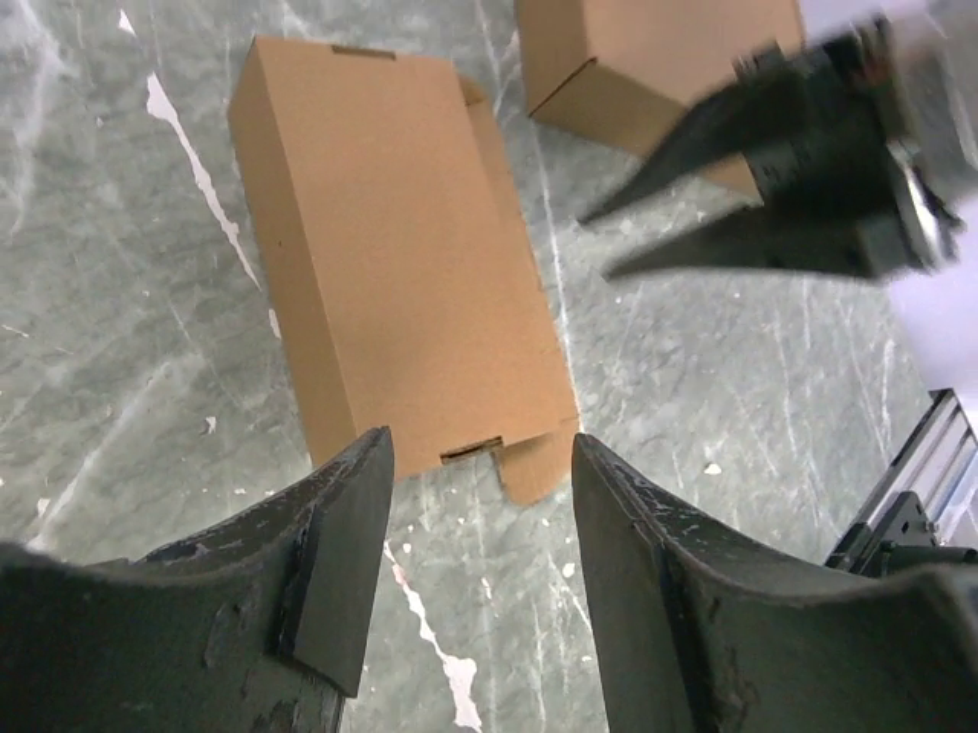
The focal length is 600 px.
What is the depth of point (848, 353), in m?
0.55
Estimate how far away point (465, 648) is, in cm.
27.9
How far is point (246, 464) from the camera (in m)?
0.24
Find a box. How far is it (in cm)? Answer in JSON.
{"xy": [408, 298], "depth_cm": 24.1}
